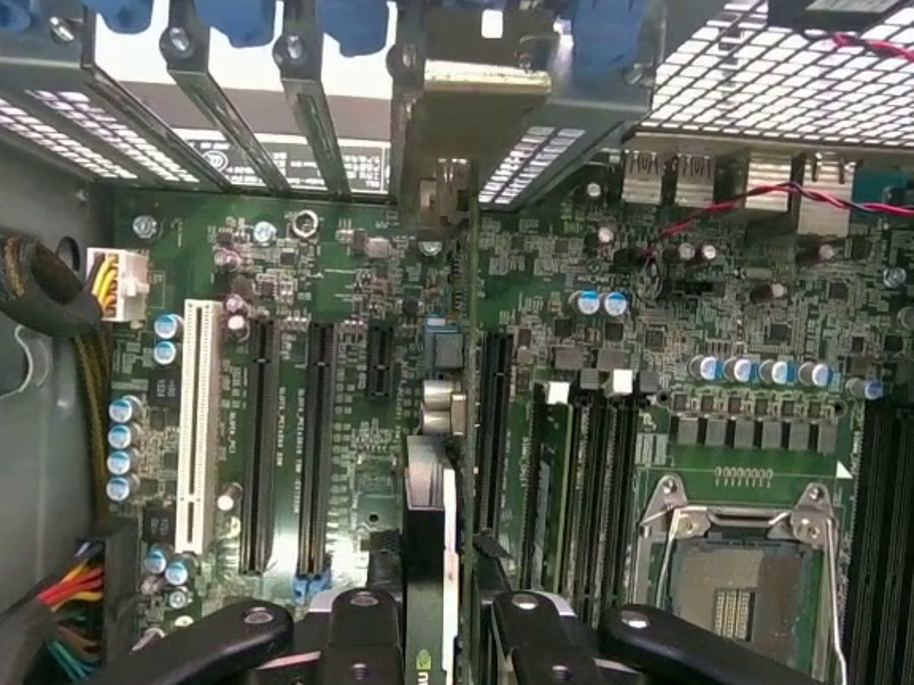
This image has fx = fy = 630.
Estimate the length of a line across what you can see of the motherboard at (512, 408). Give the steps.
Physical span ≈ 27.3 cm
Edge pixels: (112, 379), (861, 435)
Apparent span = √((861 − 112)² + (435 − 379)²) = 751 px
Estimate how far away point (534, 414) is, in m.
0.23
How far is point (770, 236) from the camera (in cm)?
21.2
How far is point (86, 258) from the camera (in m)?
0.21
